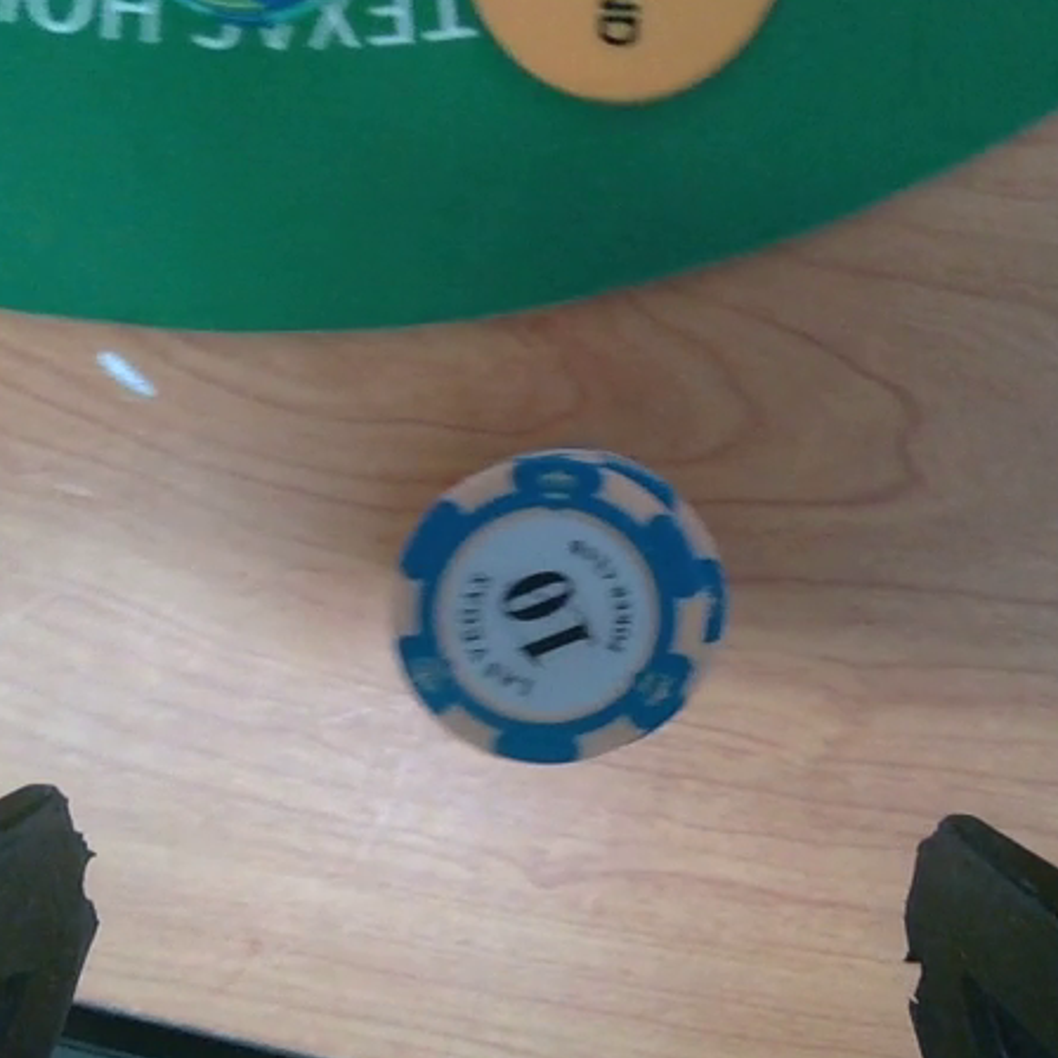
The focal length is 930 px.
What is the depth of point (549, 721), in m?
0.119
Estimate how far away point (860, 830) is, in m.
0.165
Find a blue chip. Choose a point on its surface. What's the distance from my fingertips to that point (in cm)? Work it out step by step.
Where the fingertips would meet: at (504, 858), depth ≈ 9.5 cm
Blue chip: at (565, 579), depth ≈ 11.7 cm
Forward = object depth − fingertip depth = 11.7 − 9.5 = 2.2 cm
Right of the fingertips ≈ 0.8 cm
Down from the fingertips ≈ -2.8 cm
Total distance = √(forward² + right² + down²) = √(2.2² + 0.8² + (-2.8)²) = 3.6 cm
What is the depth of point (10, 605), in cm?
15.8
